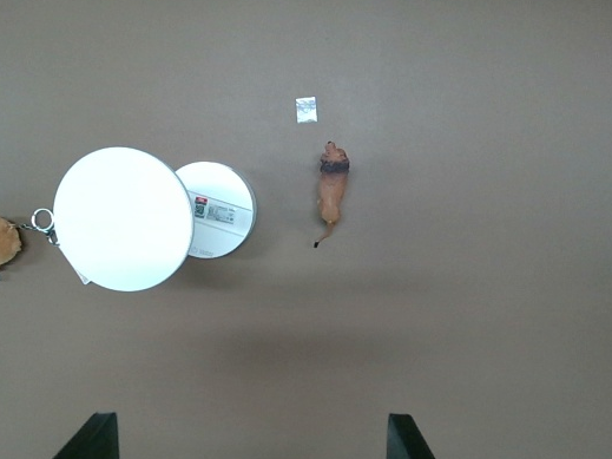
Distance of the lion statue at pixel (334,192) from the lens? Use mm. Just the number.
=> 536
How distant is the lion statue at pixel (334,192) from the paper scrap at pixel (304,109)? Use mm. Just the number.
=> 116
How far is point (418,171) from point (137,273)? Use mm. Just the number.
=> 365
